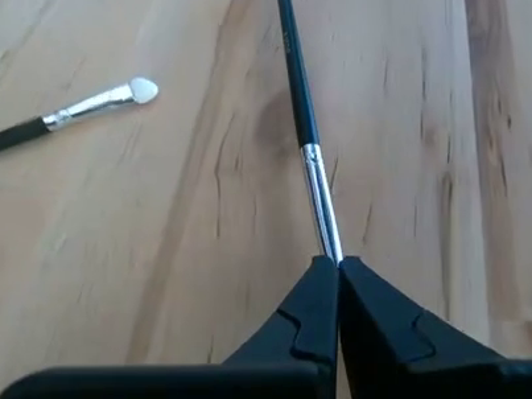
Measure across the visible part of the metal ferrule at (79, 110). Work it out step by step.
True span ~ 3.0 cm
Edges: (45, 123), (131, 92)
Apparent span = sqrt((131 - 45)**2 + (123 - 92)**2) = 91 px
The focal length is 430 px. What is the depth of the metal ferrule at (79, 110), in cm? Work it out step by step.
Distance from the camera = focal length * true span / apparent span = 430 * 3.0 / 91 = 14.2 cm
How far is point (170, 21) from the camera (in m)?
0.174
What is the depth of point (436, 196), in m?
0.131
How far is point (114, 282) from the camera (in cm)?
11.8
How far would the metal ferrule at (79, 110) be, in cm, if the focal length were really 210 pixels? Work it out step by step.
Distance from the camera = focal length * true span / apparent span = 210 * 3.0 / 91 = 6.9 cm
